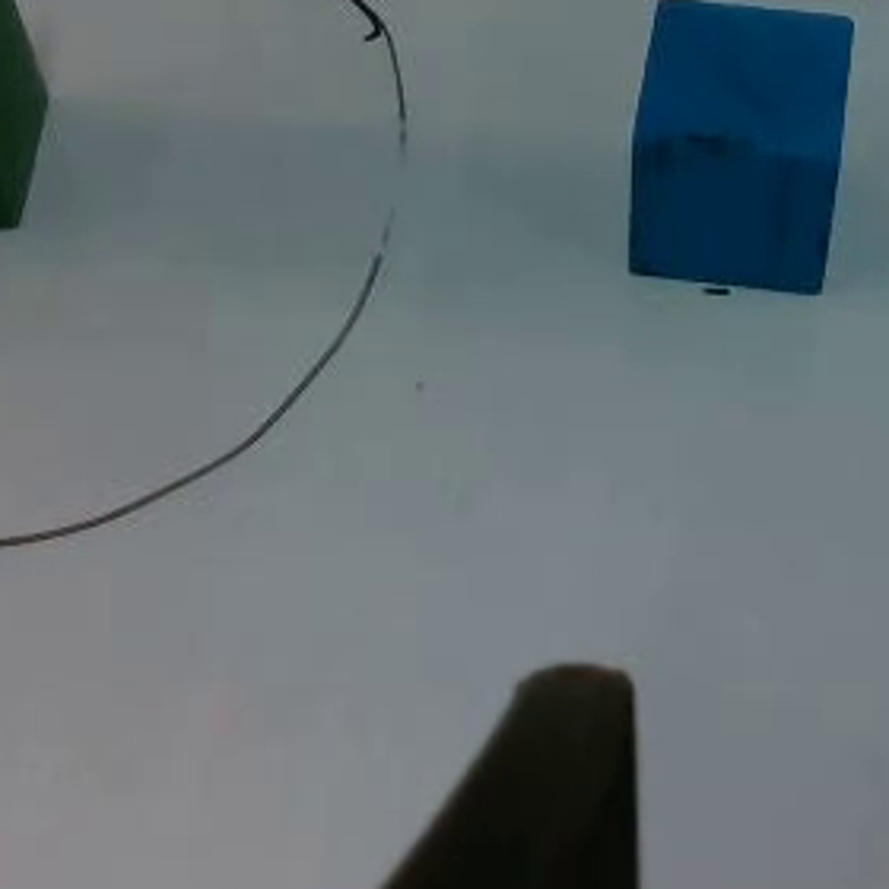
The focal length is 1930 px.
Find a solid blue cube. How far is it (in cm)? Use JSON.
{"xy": [744, 84], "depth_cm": 45.6}
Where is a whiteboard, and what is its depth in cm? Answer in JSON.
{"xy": [138, 750], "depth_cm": 39.9}
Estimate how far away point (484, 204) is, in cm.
49.9
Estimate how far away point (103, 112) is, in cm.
51.8
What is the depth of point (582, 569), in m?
0.428
